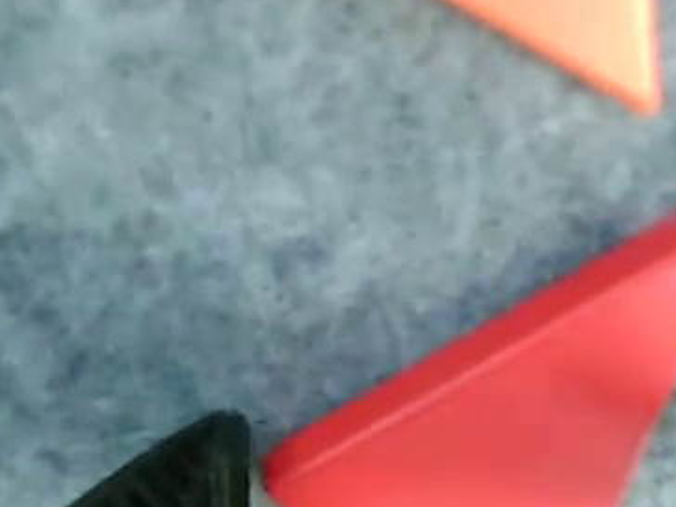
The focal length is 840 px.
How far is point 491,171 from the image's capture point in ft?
0.330

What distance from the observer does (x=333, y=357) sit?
0.365ft

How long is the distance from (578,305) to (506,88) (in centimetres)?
2.8

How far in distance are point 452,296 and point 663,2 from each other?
1.63 inches

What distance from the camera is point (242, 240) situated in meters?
0.102

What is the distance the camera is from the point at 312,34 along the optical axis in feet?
0.300

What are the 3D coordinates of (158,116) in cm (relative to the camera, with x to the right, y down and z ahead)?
(-2.0, -1.6, 9.4)

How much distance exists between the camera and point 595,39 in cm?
8.6

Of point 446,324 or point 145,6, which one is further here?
point 446,324

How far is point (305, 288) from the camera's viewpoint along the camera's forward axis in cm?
10.6

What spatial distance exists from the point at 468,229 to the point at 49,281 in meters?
0.052

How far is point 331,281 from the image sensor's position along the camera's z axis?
0.106m

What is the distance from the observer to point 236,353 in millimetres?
110

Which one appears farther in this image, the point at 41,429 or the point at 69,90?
the point at 41,429

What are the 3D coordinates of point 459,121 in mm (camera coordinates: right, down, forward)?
(14, -15, 97)

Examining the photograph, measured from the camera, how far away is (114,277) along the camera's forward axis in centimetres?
10.3

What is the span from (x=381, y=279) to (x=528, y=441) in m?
0.030

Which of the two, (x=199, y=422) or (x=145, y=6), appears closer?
(x=145, y=6)

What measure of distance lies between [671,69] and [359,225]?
0.129 ft

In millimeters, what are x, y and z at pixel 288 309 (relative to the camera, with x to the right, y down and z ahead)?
(-6, 7, 107)
